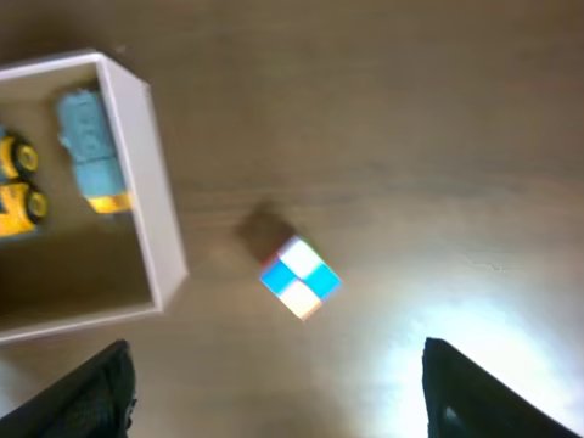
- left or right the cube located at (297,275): Right
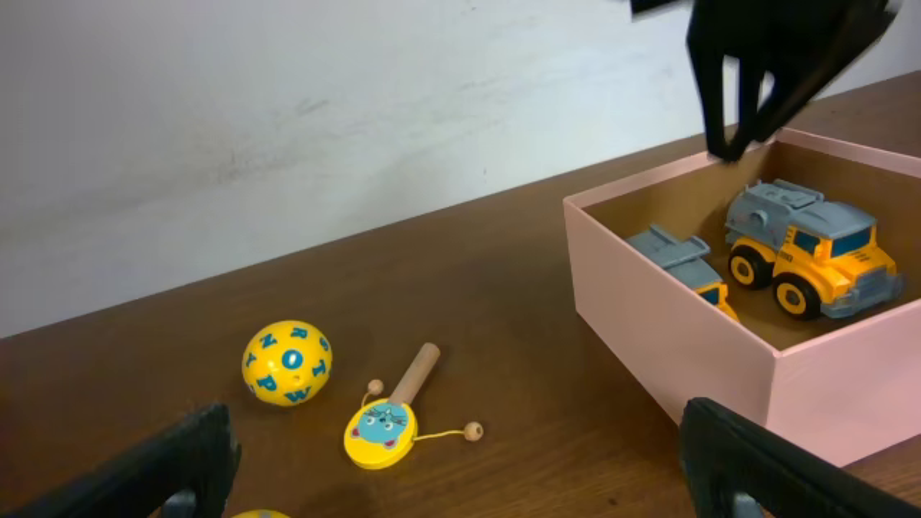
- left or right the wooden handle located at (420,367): Left
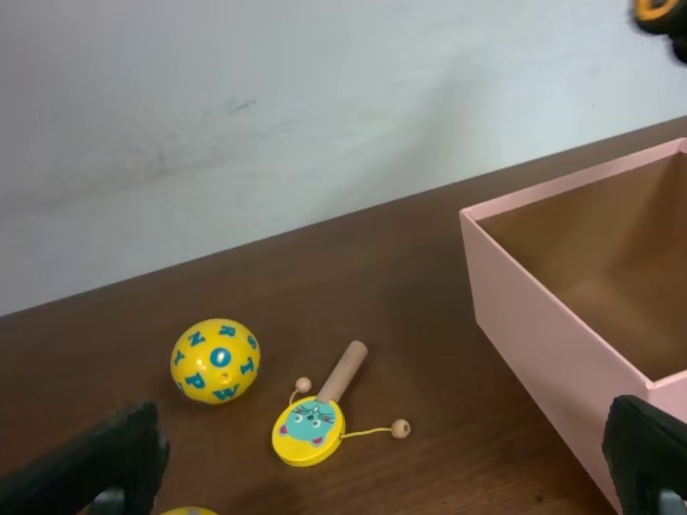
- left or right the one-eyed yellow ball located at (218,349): Left
